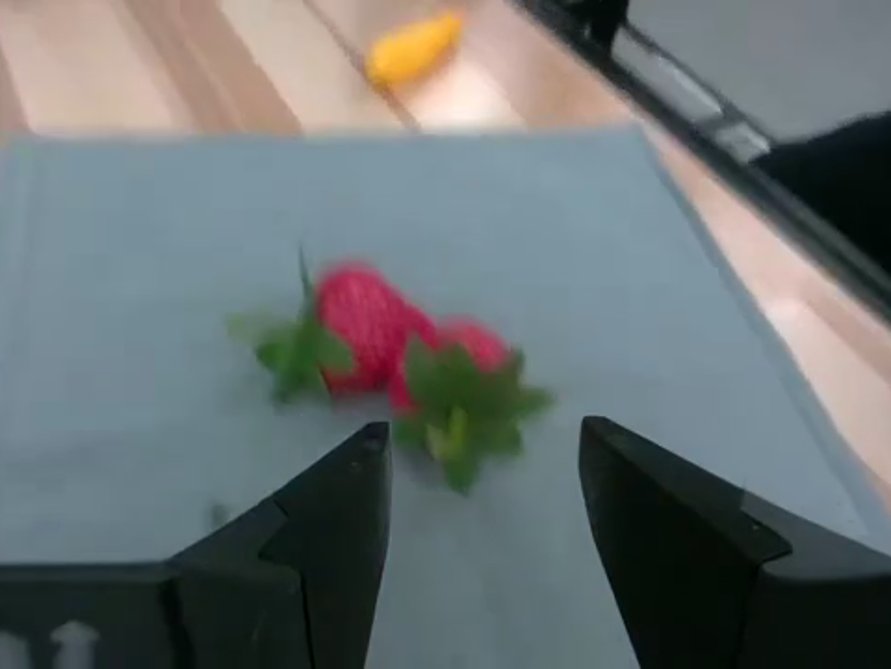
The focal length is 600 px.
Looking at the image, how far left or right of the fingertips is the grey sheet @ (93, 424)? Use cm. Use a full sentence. Taken left-right from the claw, the grey sheet @ (93, 424) is located 9.3 centimeters to the left.
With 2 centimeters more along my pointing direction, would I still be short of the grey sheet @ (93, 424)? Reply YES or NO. YES
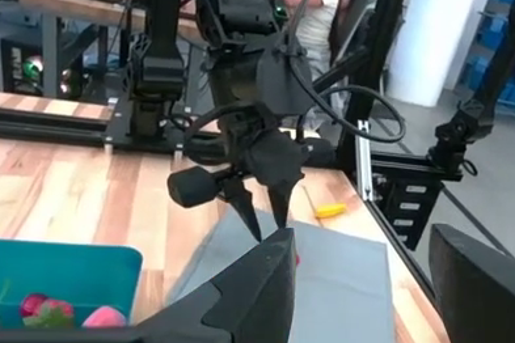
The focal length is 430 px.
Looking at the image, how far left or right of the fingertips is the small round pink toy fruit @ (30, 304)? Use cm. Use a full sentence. Taken left-right from the claw, the small round pink toy fruit @ (30, 304) is located 26.7 centimeters to the left.
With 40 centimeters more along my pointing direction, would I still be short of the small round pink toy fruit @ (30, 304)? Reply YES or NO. NO
